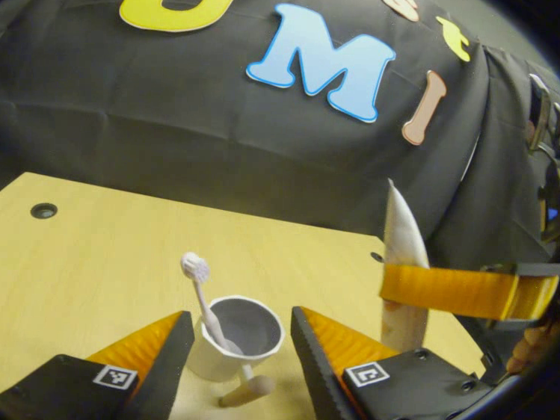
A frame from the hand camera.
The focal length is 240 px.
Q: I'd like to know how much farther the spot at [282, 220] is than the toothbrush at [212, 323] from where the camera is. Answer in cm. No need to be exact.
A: 57 centimetres
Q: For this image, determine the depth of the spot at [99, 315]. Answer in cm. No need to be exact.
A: 22 centimetres
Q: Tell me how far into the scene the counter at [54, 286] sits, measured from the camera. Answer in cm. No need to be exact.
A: 21 centimetres
